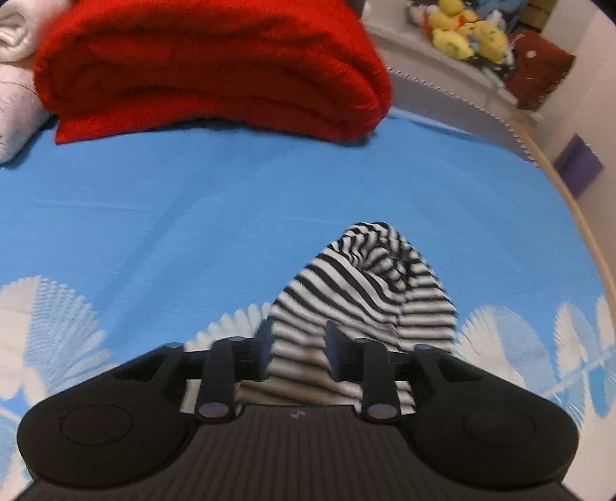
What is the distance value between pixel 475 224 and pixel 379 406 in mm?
483

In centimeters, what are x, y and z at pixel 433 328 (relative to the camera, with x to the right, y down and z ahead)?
(14.3, 7.8, 28.1)

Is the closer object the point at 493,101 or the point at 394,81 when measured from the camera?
the point at 394,81

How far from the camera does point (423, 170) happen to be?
475 mm

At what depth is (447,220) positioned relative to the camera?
41.9 centimetres

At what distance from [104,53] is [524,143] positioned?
4.239 feet

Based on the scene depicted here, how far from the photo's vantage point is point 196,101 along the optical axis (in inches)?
13.66

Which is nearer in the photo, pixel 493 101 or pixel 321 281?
pixel 321 281

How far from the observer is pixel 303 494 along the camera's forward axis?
3.7 cm

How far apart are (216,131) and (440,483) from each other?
459 mm

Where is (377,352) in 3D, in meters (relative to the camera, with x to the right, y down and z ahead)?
(0.026, 0.033, 0.092)

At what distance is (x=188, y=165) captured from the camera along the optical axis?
0.350m

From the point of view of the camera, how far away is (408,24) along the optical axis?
81.7cm

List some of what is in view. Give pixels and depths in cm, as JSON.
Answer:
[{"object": "red blanket", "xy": [216, 69], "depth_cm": 29.7}]

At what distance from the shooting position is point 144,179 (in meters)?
0.323

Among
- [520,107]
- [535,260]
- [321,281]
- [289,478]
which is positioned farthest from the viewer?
[520,107]

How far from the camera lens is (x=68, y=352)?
197 millimetres

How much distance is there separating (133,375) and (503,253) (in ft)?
1.770
